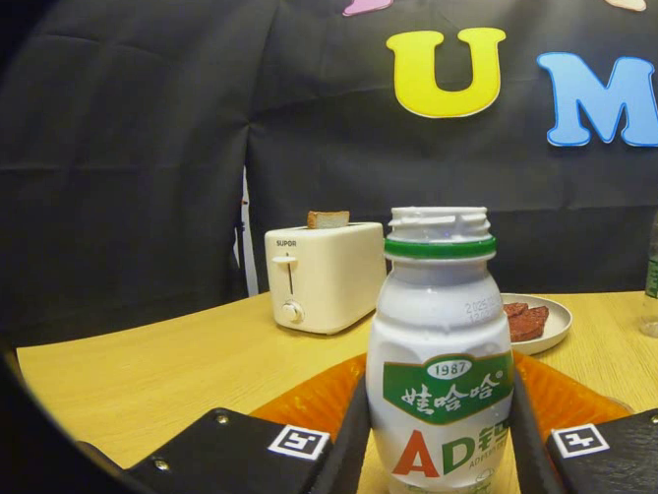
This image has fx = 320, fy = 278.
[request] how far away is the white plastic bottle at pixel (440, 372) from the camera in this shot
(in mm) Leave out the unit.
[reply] 92
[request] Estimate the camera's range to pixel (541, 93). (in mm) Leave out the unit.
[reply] 566
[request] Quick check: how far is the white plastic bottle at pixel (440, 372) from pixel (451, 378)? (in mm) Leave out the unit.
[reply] 5
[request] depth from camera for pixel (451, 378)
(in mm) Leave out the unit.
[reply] 91
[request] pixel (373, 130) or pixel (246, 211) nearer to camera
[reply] pixel (373, 130)
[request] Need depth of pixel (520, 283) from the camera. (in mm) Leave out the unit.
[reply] 654
